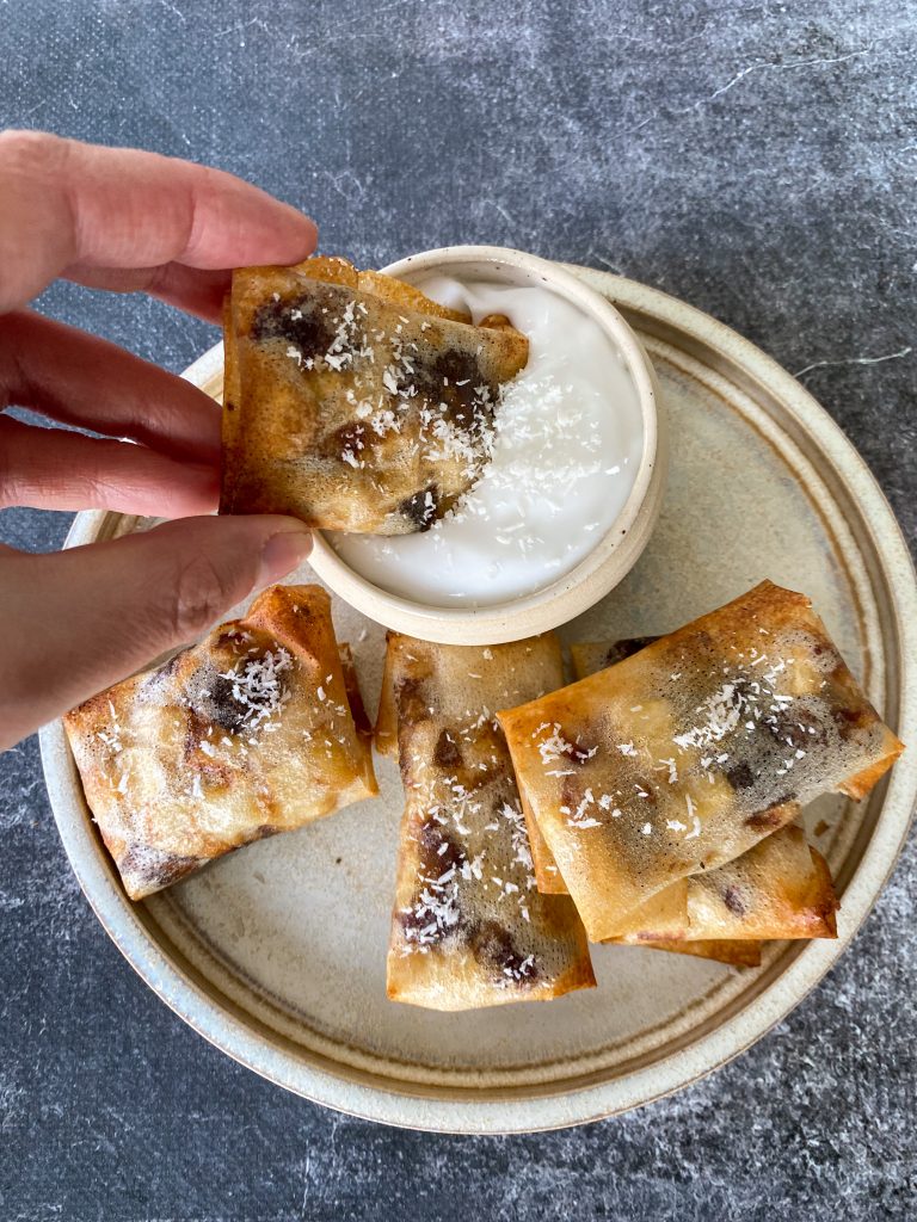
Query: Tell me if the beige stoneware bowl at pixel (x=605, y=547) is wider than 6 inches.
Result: no
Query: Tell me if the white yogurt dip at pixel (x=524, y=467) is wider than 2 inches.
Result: yes
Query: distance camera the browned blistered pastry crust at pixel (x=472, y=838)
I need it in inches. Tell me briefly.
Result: About 14.7 inches.
